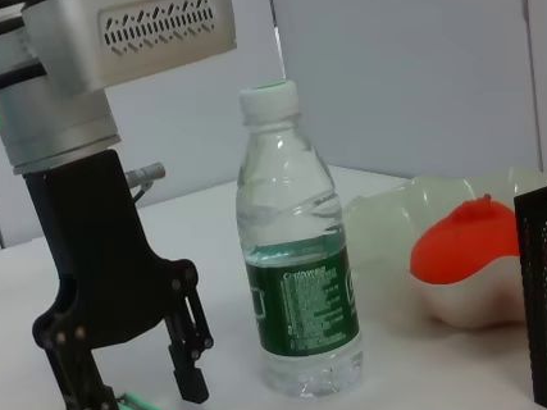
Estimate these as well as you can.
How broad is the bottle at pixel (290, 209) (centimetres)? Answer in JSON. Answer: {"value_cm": 5.7}
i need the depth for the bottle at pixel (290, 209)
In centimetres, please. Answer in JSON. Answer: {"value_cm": 41.5}
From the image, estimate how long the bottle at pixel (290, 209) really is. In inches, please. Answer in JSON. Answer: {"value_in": 6.9}
